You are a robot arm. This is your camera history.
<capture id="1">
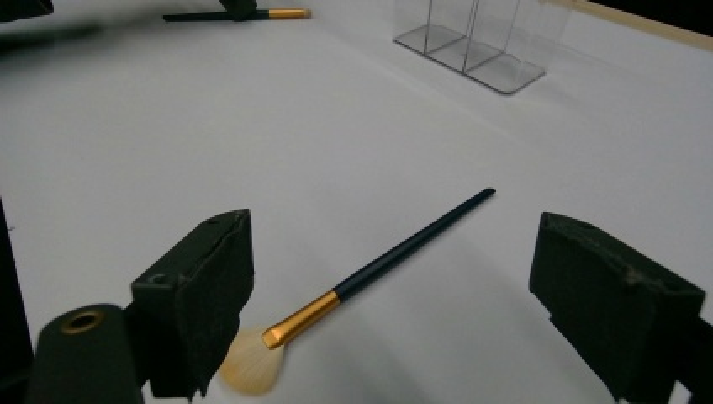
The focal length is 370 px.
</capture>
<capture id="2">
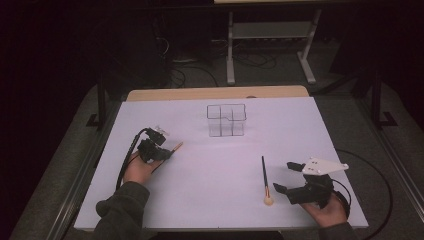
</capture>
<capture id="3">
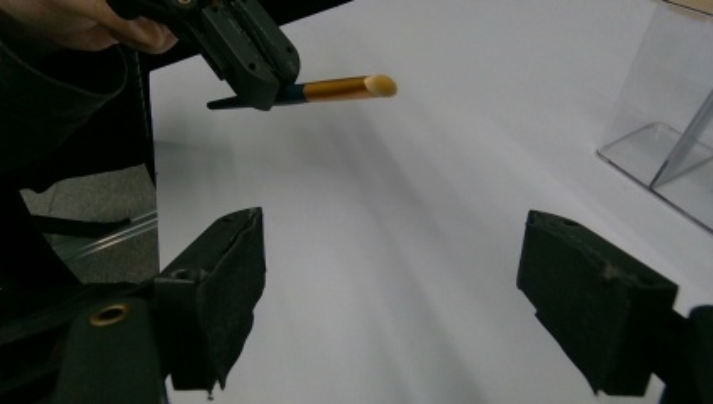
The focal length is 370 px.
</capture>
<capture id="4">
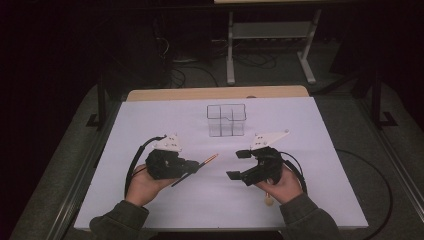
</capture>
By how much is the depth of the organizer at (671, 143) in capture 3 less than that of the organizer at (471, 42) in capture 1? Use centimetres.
6.9 centimetres
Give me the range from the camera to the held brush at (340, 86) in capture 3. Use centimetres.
12.4 centimetres
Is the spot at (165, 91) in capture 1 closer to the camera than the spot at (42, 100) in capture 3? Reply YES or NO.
NO
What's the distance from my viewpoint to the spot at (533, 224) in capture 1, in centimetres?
19.1 centimetres
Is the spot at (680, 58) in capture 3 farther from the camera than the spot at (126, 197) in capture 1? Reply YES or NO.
NO
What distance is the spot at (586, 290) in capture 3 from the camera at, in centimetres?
7.4 centimetres
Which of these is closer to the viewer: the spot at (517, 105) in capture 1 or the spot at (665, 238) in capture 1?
The spot at (665, 238) in capture 1
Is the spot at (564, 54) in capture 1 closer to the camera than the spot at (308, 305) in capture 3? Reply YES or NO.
NO
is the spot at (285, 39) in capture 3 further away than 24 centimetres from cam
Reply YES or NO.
NO
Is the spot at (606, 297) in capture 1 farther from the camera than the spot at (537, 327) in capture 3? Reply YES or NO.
NO
